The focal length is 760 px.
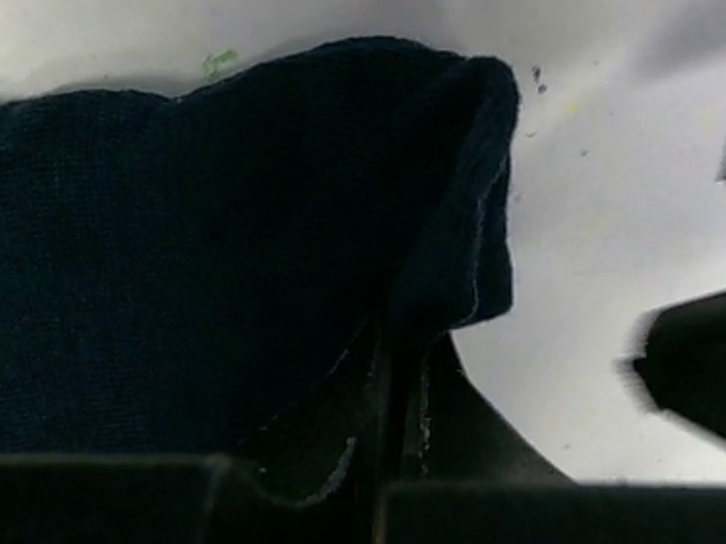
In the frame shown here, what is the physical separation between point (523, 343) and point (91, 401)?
9.9 cm

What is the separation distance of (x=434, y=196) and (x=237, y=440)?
0.07 m

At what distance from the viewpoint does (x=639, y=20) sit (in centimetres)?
16.5

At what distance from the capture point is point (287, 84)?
0.14 meters

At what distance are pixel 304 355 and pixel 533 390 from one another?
0.07 metres

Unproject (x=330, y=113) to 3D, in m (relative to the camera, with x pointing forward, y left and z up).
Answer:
(0.138, 0.006, 0.029)

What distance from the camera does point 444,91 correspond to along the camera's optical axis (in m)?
0.13

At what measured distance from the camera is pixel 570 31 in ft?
0.52

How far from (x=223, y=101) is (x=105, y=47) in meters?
0.02

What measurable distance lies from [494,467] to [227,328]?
0.278ft

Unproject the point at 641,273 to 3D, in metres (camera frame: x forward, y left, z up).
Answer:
(0.193, -0.073, -0.001)

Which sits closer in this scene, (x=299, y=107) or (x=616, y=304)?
(x=299, y=107)

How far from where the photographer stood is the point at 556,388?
196 mm

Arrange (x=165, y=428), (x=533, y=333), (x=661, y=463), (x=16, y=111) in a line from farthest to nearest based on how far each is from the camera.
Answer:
(x=661, y=463) > (x=533, y=333) > (x=165, y=428) > (x=16, y=111)

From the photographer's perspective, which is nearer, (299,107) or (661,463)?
(299,107)

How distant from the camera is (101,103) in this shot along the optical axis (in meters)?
0.13

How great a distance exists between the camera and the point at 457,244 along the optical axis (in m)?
0.13

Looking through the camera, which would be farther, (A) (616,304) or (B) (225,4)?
(A) (616,304)

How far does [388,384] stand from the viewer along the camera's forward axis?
0.346ft

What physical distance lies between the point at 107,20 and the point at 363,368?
0.238 feet

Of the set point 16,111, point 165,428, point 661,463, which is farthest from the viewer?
point 661,463

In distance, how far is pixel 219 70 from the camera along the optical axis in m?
0.14

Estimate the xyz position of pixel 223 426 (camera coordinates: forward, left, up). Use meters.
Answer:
(0.158, 0.028, -0.031)
